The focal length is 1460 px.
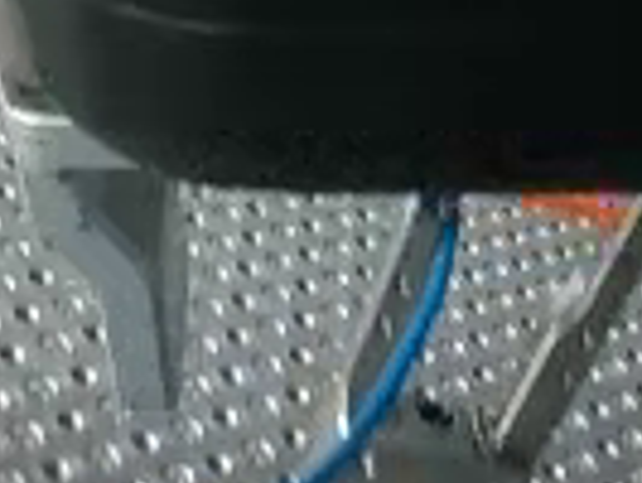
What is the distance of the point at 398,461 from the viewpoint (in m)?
0.207

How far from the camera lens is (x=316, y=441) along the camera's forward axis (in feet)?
1.332

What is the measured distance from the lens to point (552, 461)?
437 millimetres

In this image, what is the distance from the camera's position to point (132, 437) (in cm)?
38.3

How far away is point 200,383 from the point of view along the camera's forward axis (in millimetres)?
413

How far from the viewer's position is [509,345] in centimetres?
48.6

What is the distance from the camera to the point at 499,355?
1.572 feet

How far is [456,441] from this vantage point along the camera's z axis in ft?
0.686

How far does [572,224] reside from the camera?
58.1 centimetres
